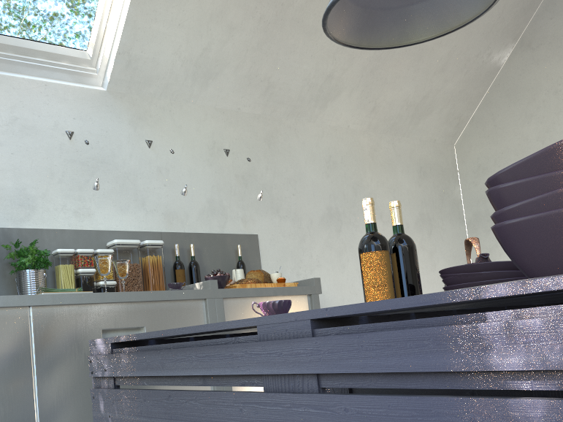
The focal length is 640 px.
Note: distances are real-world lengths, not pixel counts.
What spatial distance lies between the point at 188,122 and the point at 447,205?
8.81 ft

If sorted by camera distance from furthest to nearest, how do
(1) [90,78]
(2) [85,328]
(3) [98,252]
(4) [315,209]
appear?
1. (4) [315,209]
2. (1) [90,78]
3. (3) [98,252]
4. (2) [85,328]

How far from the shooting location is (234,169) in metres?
4.44

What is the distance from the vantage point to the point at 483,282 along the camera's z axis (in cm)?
162

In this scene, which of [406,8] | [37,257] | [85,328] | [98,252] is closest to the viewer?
[406,8]

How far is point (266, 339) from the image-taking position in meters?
1.00

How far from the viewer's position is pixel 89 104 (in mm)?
3837

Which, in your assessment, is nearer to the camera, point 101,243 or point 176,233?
point 101,243

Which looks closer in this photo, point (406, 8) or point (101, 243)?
point (406, 8)

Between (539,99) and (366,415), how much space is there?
5.28 m

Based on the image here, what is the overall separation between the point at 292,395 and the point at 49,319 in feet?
7.22

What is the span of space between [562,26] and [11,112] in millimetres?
4287

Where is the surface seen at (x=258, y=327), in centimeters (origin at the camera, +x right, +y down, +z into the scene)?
(-4, 19, 102)

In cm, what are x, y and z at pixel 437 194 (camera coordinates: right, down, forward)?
(135, -13, 585)

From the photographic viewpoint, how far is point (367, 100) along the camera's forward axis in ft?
17.1

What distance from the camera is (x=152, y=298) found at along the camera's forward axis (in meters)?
3.17

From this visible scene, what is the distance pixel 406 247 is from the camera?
6.42 feet

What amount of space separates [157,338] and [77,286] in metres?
2.30

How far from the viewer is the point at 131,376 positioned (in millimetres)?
1356

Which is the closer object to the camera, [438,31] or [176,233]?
[438,31]

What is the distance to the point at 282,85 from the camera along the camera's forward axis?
4671mm

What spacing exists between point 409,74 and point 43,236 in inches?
126

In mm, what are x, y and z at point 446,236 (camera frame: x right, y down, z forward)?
(1427, 232, 5807)
